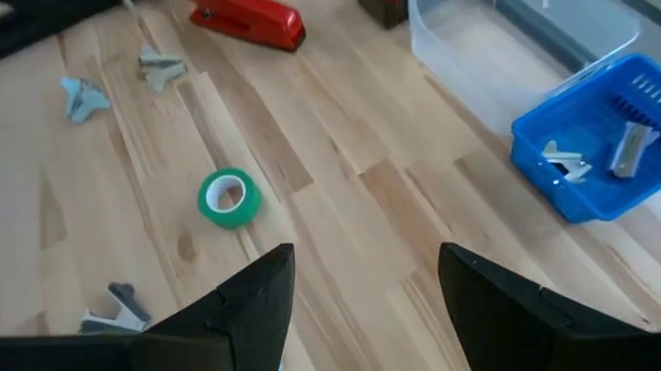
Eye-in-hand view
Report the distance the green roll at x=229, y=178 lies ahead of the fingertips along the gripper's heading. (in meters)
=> 0.266 m.
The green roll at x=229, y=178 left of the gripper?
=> Yep.
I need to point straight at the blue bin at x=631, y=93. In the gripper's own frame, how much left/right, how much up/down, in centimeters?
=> Right: 28.6 cm / up: 3.0 cm.
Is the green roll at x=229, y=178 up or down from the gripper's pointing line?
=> Down.
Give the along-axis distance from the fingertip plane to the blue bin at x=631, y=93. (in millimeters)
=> 272 mm.
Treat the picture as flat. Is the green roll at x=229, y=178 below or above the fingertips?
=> Above.
